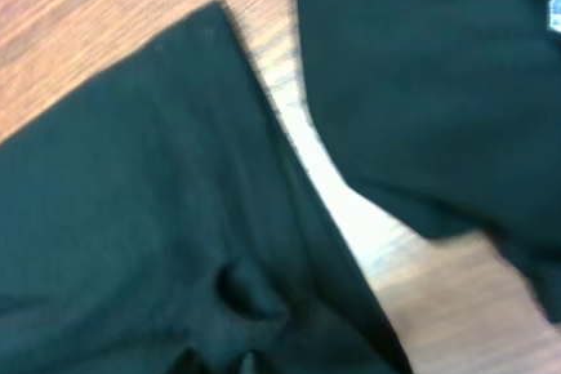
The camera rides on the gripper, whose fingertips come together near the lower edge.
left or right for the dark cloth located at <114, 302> left
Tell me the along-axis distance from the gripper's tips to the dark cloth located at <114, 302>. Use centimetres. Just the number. 10.1
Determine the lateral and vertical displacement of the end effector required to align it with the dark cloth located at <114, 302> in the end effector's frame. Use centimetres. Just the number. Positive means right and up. [-5.4, -5.4]
